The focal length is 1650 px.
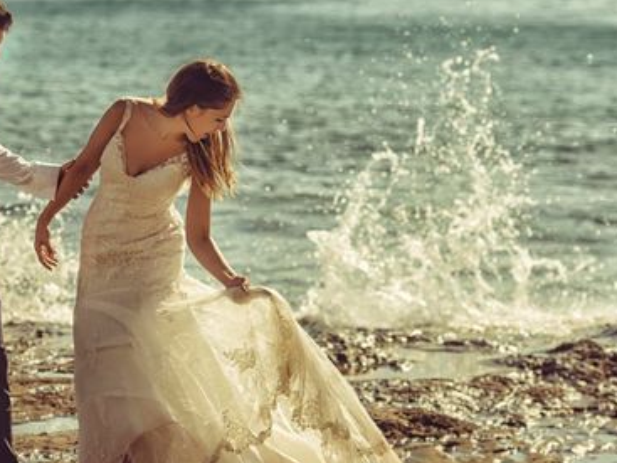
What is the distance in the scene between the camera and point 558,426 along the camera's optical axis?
8686 millimetres

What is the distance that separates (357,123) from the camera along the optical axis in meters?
25.0

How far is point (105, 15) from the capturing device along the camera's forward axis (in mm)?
56082

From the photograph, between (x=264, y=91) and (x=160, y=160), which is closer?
(x=160, y=160)

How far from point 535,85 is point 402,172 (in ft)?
49.2

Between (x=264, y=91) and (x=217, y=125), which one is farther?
(x=264, y=91)

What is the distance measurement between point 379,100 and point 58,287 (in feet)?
54.5

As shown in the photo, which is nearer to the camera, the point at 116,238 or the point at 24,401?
the point at 116,238

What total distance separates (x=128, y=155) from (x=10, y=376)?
3.14 m

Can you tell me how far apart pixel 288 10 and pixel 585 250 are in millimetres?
44420

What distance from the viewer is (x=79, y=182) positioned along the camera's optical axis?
6.72m

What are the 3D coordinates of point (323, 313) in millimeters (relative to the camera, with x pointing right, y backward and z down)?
(105, -11597, 576)

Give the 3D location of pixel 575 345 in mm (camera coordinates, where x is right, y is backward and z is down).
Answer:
(1675, -10483, 717)

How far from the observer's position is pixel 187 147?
669 centimetres

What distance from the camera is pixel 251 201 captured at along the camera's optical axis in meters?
17.5

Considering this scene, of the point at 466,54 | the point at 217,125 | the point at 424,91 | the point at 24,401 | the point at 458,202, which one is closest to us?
the point at 217,125

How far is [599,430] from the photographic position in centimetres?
863

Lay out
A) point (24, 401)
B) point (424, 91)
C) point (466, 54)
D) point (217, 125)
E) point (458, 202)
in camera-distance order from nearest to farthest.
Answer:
point (217, 125), point (24, 401), point (458, 202), point (424, 91), point (466, 54)

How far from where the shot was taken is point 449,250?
1367 centimetres

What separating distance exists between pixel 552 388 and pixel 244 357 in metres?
3.09

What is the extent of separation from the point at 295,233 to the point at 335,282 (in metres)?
3.61

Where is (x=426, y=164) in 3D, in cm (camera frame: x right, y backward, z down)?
(139, -1959, -79)

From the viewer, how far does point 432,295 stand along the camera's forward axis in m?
12.1
